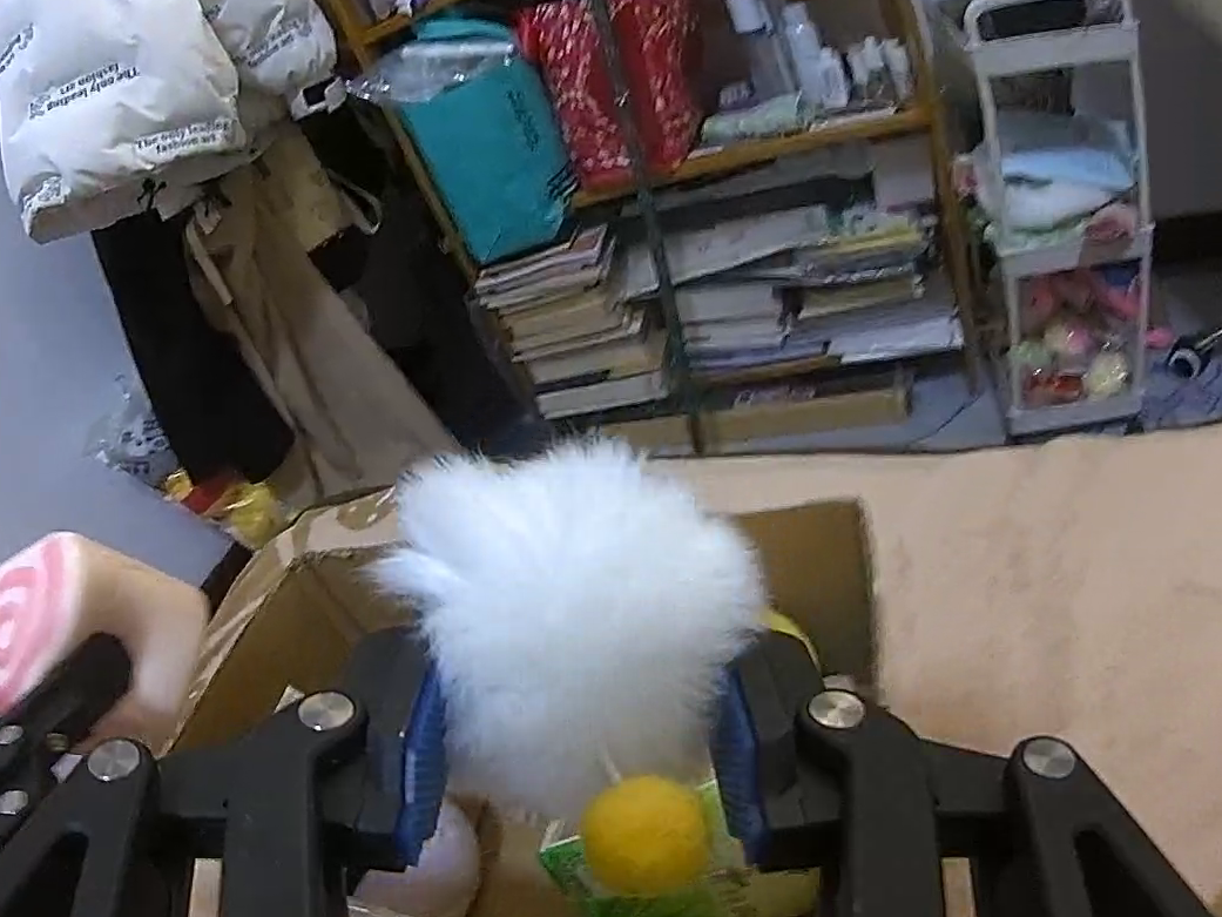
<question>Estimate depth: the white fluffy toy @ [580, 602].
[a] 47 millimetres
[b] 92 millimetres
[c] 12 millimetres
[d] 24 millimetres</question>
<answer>b</answer>
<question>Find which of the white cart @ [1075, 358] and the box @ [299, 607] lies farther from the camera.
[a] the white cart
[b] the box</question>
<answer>a</answer>
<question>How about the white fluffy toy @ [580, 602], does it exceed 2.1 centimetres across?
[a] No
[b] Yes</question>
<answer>b</answer>
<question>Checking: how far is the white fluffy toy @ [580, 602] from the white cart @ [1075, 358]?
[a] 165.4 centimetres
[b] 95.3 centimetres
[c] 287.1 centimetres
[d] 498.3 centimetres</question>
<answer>b</answer>
